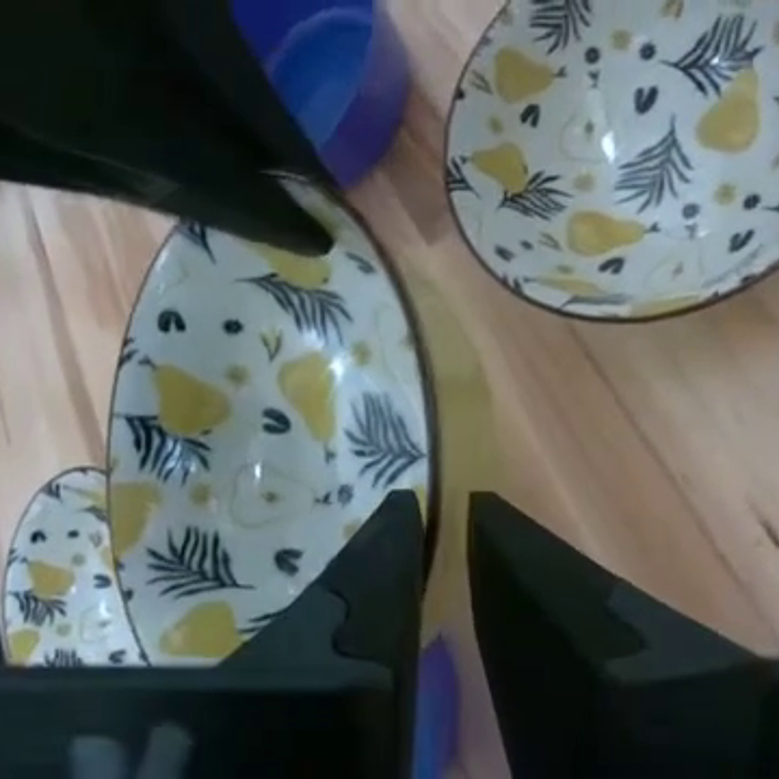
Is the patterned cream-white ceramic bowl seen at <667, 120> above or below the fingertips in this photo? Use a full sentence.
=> The patterned cream-white ceramic bowl seen at <667, 120> appears above the fingertips in the photo.
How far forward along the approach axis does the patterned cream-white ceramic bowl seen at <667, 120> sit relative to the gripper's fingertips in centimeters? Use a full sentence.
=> Along the gripper's pointing direction, the patterned cream-white ceramic bowl seen at <667, 120> lies ahead of the fingertips by 15.8 centimeters.
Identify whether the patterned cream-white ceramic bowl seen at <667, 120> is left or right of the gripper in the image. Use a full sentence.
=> With the gripper as reference, the patterned cream-white ceramic bowl seen at <667, 120> sits to the right.
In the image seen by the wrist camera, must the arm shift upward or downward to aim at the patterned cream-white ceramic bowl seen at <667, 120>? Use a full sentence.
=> Judging by the wrist camera, the tool tip reaches alignment with the patterned cream-white ceramic bowl seen at <667, 120> by moving up.
